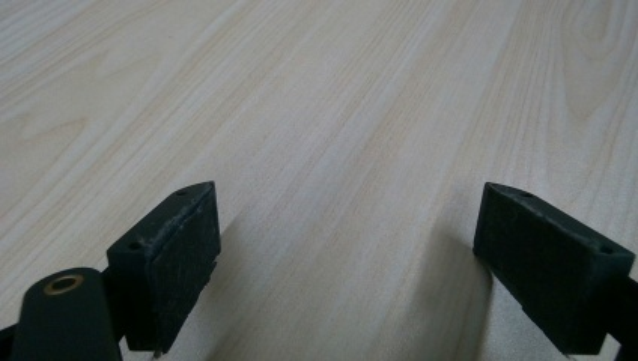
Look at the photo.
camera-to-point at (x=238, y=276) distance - 10 cm
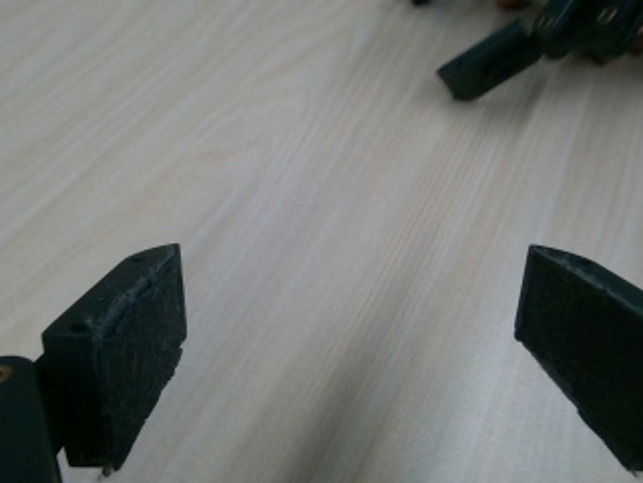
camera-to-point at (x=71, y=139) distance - 19 cm
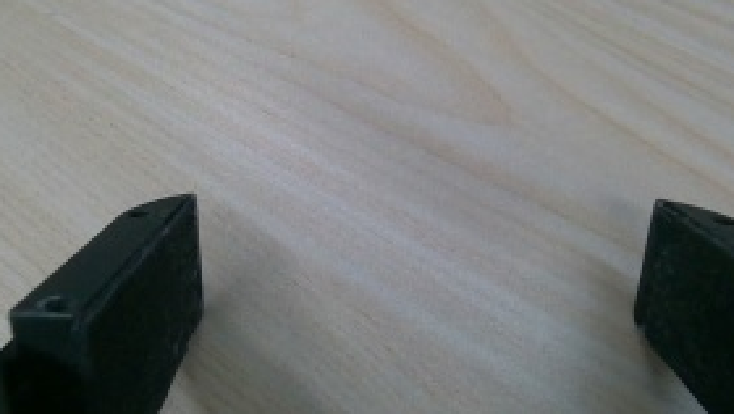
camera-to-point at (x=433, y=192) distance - 11 cm
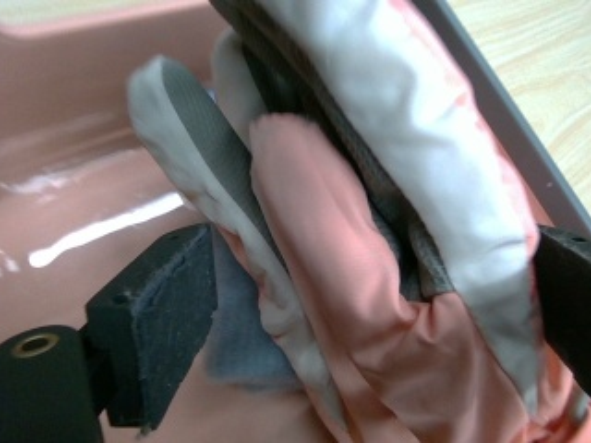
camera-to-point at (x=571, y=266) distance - 7 cm
